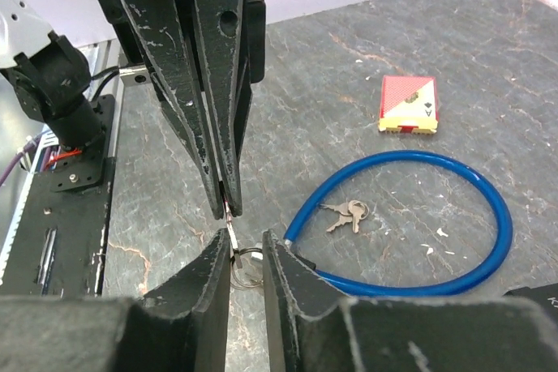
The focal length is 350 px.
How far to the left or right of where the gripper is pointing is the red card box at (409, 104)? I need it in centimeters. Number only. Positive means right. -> +19.9
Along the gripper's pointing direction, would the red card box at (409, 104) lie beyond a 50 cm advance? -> No.
